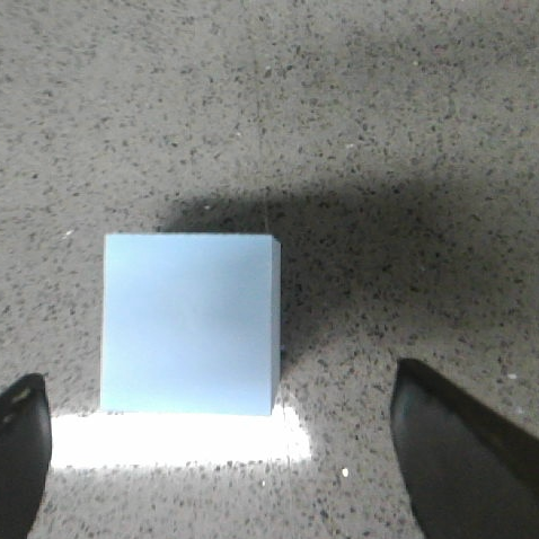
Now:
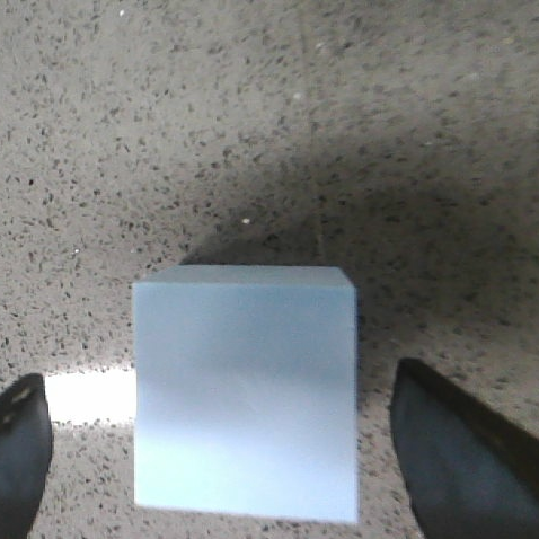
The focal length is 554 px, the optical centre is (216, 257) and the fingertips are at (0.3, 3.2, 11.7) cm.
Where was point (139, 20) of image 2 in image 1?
[127, 49]
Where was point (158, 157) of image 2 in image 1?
[138, 155]
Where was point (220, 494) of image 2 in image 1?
[163, 396]
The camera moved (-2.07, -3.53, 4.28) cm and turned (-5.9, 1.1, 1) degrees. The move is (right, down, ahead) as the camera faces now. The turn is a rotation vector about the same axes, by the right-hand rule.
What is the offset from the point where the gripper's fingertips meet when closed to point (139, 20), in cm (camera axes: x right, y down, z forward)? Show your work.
Match in image 1: (127, 49)
Lens distortion: small
Corrected for the turn = (127, 49) rotated by (5.9, -1.1, -1) degrees = (107, -18)
Disparity in y = -18 - 20 = -38 px
Pixels from centre = -18 - 257 = -275 px
Depth = (focal length * move down - pixels from centre * move ahead) / disparity = (554 * (-3.53) - (-275) * 4.28) / (-38) = (-1955.62 - (-1177)) / (-38) = -778.62 / (-38) = 20.5 cm
Right of the camera = (x - centre x) * depth / focal length = (139 - 216) * 20.5 / 554 = -2.8 cm
Down from the camera = (y - centre y) * depth / focal length = (20 - 257) * 20.5 / 554 = -8.8 cm
From the fingertips = (right, down, depth) - fingertips = (-2.8, -8.8, 20.5) - (0.3, 3.2, 11.7) = (-3.1, -12.0, 8.8) cm
Between the fingers? no
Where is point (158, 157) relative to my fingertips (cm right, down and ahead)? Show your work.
Match in image 1: (138, 155)
Lens distortion: small
Corrected for the turn = (138, 155) rotated by (5.9, -1.1, -1) degrees = (123, 96)
Disparity in y = 96 - 157 = -61 px
Pixels from centre = 96 - 257 = -161 px
Depth = (focal length * move down - pixels from centre * move ahead) / disparity = (554 * (-3.53) - (-161) * 4.28) / (-61) = (-1955.62 - (-689.08)) / (-61) = -1266.54 / (-61) = 20.8 cm
Right of the camera = (x - centre x) * depth / focal length = (158 - 216) * 20.8 / 554 = -2.2 cm
Down from the camera = (y - centre y) * depth / focal length = (157 - 257) * 20.8 / 554 = -3.8 cm
From the fingertips = (right, down, depth) - fingertips = (-2.2, -3.8, 20.8) - (0.3, 3.2, 11.7) = (-2.5, -7.0, 9.1) cm
Between the fingers? no
